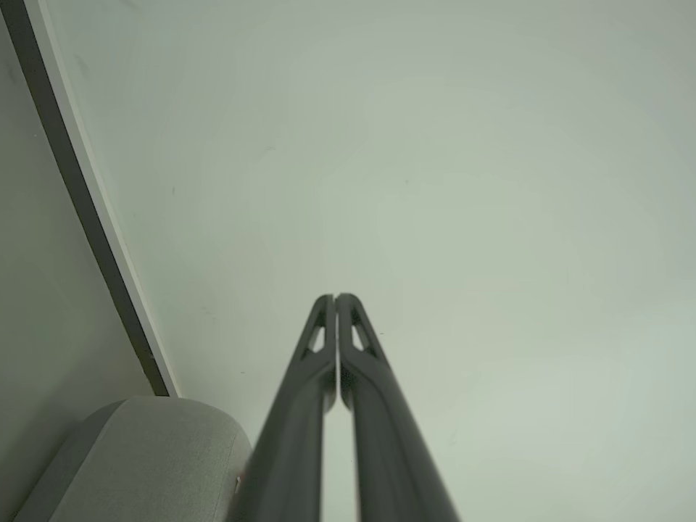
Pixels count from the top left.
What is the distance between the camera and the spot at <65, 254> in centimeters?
about 61.7 cm
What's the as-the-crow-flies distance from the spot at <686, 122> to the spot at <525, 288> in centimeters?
about 36.9 cm
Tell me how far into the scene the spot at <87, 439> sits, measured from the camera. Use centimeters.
about 57.0 cm
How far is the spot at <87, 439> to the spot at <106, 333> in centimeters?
about 23.2 cm
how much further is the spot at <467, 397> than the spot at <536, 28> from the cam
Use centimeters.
about 39.4 cm
